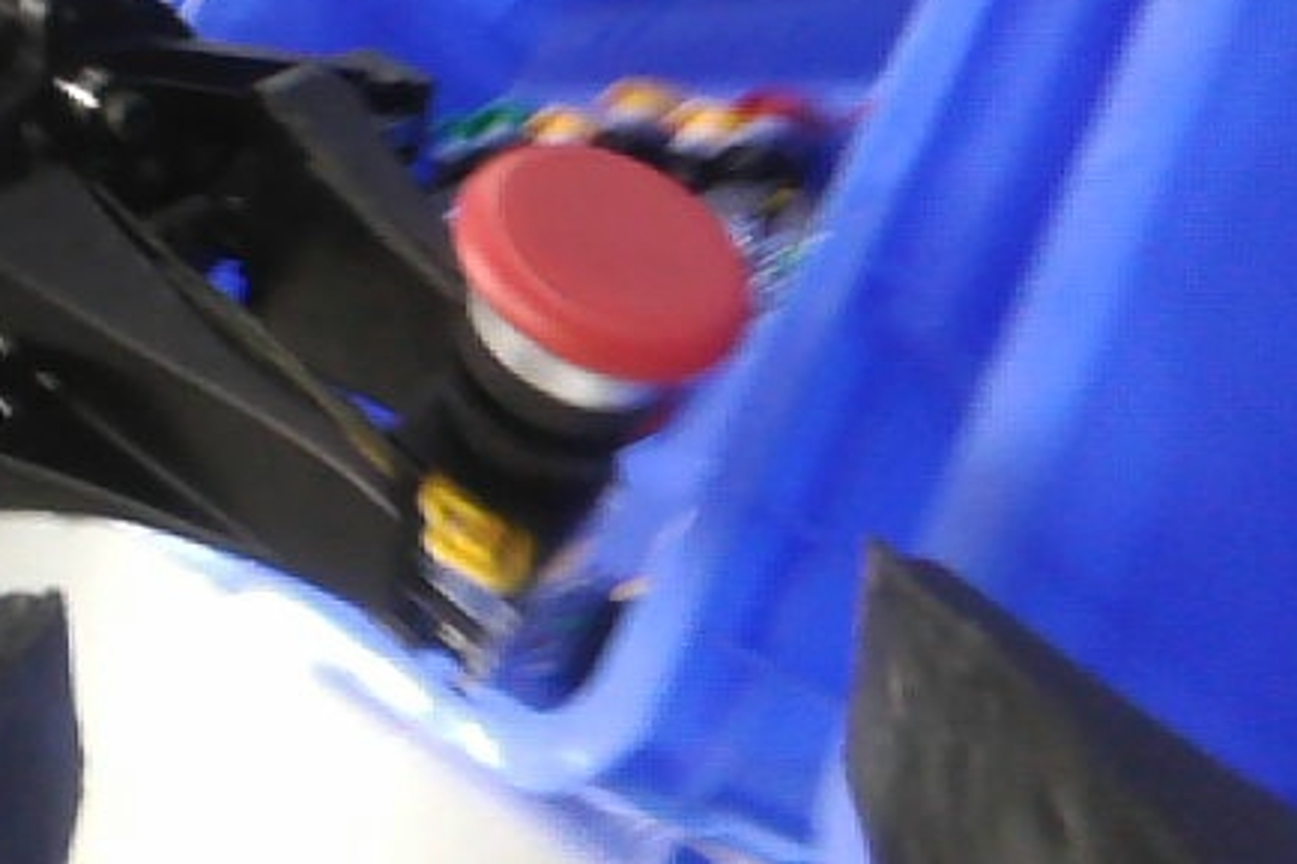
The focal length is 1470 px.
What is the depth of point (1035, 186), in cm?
30.1
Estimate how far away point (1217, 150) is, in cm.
25.0
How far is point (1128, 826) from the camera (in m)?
0.08
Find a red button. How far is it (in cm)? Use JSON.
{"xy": [584, 246], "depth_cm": 17.7}
